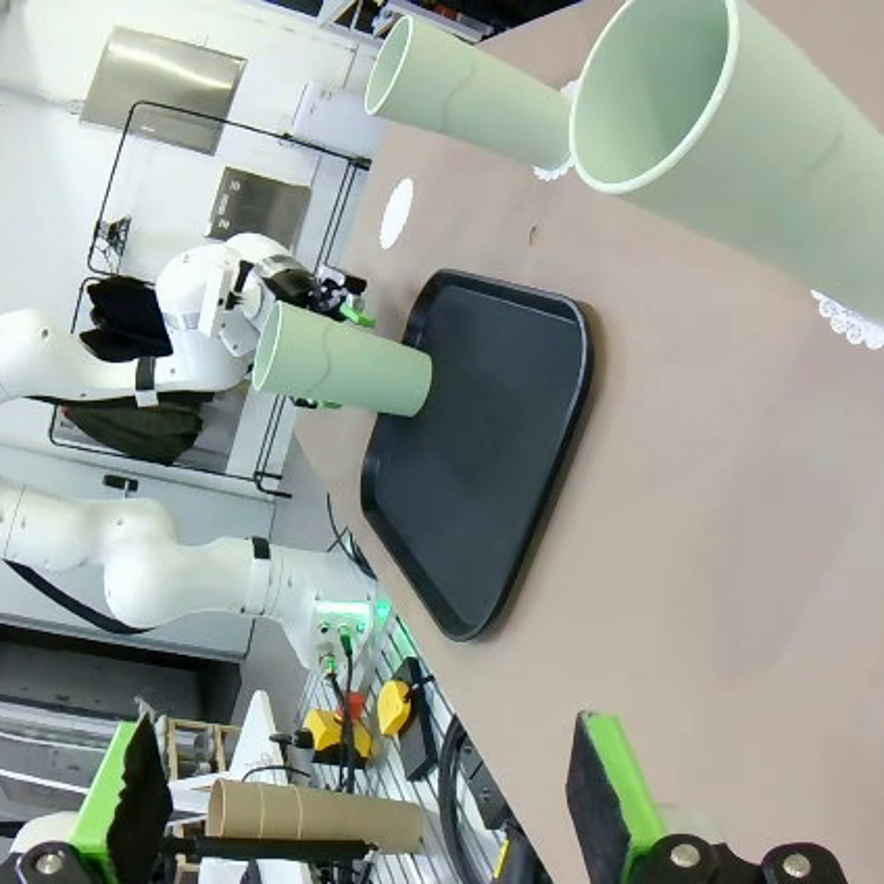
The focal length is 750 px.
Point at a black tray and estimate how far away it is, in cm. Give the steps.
Location: (461, 474)
Endpoints: (422, 598), (521, 288)
Size in pixels = sqrt((521 - 422)^2 + (598 - 288)^2) = 325 px
True size: about 26.5 cm
Distance = focal length * true size / size in pixels = 750 * 26.5 / 325 = 61.2 cm
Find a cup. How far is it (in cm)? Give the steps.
Location: (324, 359)
Endpoints: (333, 402), (355, 326)
Size in pixels = sqrt((355 - 333)^2 + (402 - 326)^2) = 79 px
True size: about 7.4 cm
Distance = focal length * true size / size in pixels = 750 * 7.4 / 79 = 70.3 cm
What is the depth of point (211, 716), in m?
5.437
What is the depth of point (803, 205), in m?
0.197
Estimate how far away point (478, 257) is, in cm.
66.6
